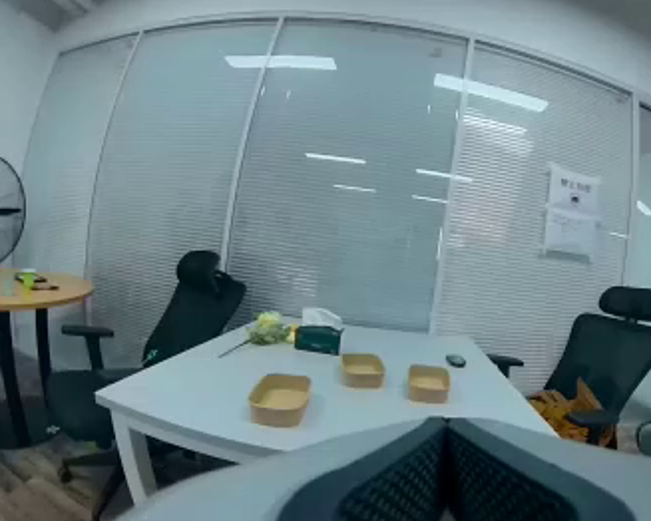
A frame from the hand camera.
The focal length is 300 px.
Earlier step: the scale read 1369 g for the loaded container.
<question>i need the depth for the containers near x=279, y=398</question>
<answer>2.2 ft</answer>
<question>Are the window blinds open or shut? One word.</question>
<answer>Shut</answer>
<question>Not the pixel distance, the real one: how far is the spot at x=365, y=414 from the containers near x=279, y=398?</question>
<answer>0.6 ft</answer>
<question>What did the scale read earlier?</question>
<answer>1369 g</answer>
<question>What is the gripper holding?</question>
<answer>The gripper doesn't appear to be holding anything.</answer>
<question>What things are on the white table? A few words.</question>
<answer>Three brown containers, tissue box, flowers, dark mouse-like object</answer>
